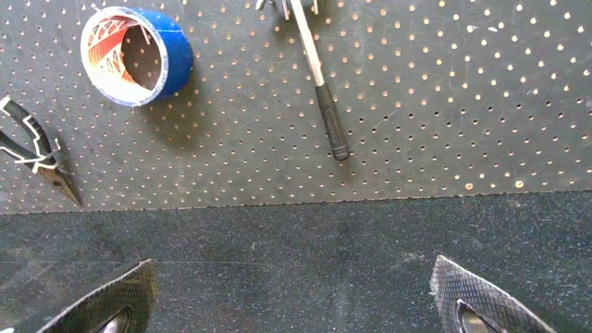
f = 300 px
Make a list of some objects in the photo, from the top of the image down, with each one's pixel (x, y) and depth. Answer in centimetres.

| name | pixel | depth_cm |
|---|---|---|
| blue tape roll | [103, 33] | 28.8 |
| black pliers | [42, 161] | 39.1 |

